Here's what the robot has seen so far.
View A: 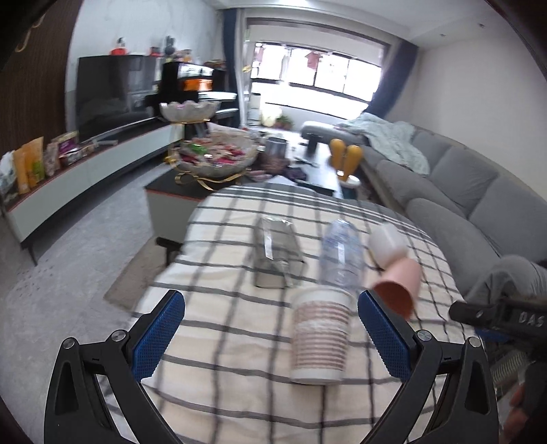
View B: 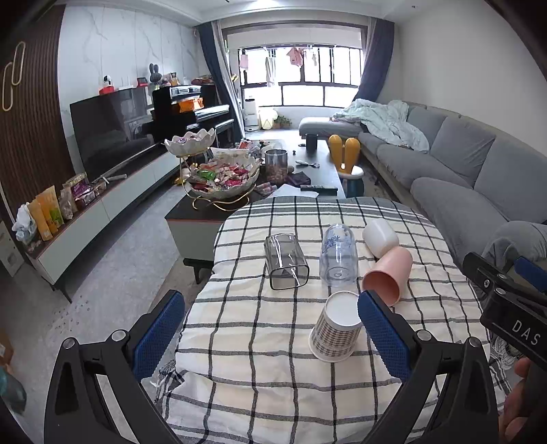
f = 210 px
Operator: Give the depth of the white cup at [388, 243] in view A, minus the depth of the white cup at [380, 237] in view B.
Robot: -2 inches
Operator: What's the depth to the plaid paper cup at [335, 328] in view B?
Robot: around 8 inches
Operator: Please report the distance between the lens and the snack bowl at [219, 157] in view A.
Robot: around 26 inches
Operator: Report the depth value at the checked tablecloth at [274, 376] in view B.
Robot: around 9 inches
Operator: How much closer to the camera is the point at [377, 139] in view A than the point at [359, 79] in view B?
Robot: 56 inches
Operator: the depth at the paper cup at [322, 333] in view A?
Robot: around 7 inches
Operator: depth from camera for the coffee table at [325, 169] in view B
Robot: around 41 inches
